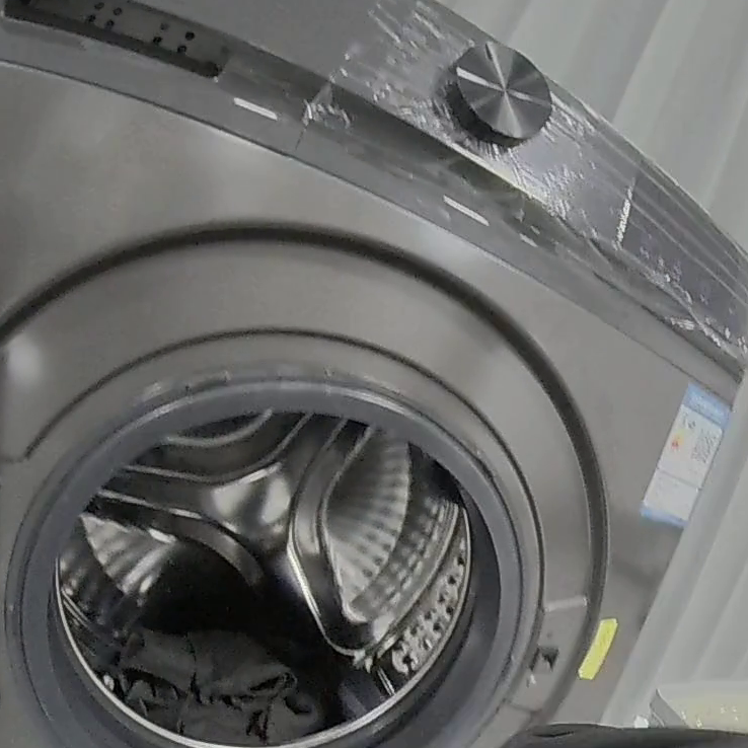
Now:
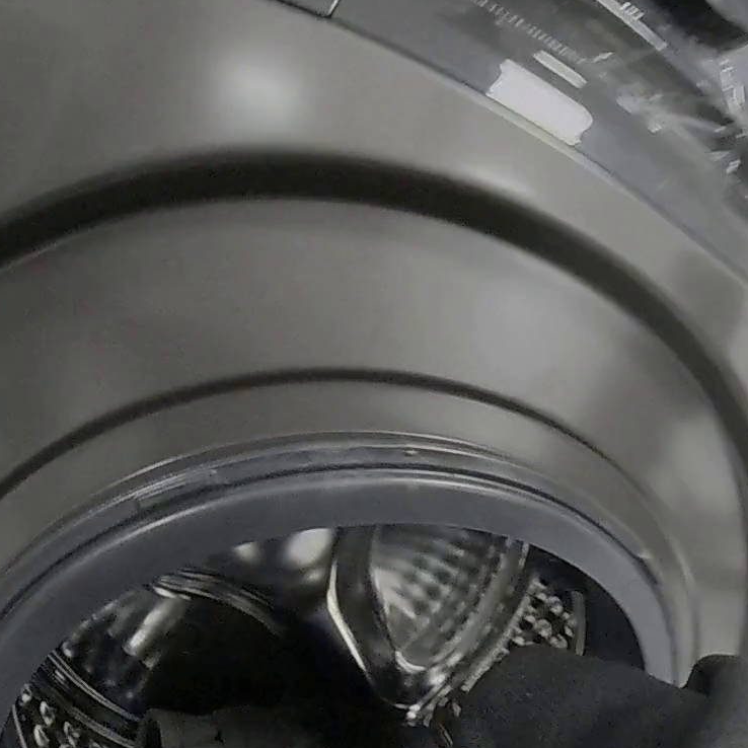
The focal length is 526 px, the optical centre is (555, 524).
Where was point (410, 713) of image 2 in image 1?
[356, 656]
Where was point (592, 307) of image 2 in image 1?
[443, 304]
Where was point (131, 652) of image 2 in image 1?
[125, 590]
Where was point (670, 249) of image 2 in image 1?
[488, 269]
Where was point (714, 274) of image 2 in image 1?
[518, 281]
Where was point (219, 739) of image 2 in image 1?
[191, 651]
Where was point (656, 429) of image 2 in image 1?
[488, 378]
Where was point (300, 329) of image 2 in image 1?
[279, 308]
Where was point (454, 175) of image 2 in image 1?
[356, 233]
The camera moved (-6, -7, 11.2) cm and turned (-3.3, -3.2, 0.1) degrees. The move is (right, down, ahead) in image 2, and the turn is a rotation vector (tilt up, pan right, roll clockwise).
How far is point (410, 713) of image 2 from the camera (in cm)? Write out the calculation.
In image 1: (356, 656)
Lens distortion: too large to triangulate
Estimated depth ≈ 52.0 cm
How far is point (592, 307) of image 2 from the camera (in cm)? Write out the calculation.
In image 1: (443, 304)
Lens distortion: too large to triangulate
Estimated depth ≈ 14.7 cm
